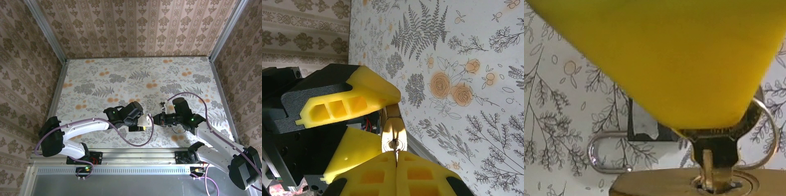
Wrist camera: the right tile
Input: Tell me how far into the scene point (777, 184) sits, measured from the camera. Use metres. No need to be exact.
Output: Approximately 0.08 metres
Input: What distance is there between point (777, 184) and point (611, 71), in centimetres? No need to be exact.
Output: Approximately 4 centimetres
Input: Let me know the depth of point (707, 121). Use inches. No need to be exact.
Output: Approximately 3 inches
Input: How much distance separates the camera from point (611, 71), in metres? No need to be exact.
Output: Approximately 0.06 metres
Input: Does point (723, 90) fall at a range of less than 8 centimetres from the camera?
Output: Yes
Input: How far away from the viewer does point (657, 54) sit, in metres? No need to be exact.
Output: Approximately 0.05 metres
